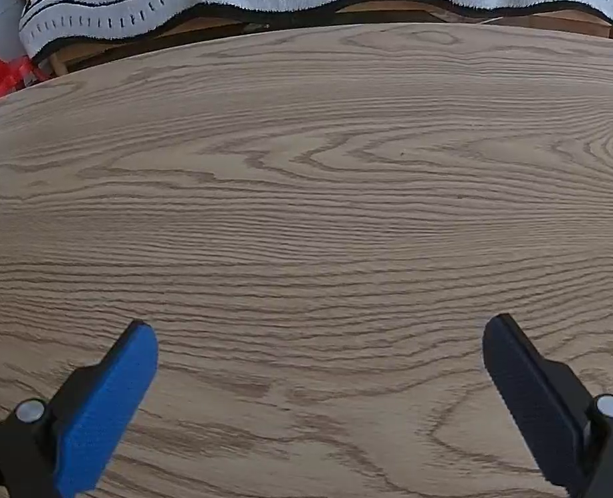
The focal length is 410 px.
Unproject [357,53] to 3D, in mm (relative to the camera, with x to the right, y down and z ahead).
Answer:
(47, -182, 351)

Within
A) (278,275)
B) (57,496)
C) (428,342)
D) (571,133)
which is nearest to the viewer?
(57,496)

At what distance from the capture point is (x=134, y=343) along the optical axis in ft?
0.328

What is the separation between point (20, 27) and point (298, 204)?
3.797 ft

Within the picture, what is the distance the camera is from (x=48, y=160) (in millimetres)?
335

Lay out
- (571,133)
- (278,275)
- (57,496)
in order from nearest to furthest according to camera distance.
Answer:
(57,496)
(278,275)
(571,133)

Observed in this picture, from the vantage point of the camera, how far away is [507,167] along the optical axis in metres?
0.247

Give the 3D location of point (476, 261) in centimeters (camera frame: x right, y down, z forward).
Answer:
(9.4, 0.8, 21.3)

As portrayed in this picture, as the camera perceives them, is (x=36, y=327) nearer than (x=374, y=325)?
No

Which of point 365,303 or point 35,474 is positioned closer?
point 35,474

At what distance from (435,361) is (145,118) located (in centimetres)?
31.1

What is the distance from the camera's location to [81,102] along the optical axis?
15.29 inches

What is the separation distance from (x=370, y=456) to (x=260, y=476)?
0.166 ft

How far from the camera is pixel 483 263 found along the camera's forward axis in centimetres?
21.2

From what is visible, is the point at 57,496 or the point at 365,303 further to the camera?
the point at 365,303

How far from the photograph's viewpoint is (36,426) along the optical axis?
6.4cm

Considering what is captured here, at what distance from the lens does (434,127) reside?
0.279m

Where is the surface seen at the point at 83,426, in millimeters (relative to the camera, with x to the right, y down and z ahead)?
(-46, 38, 70)

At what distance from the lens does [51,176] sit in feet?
1.043

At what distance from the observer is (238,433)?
181mm

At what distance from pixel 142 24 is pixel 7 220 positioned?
0.734 metres

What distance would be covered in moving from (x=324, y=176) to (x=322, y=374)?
13.0 centimetres

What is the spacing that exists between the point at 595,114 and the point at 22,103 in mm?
652
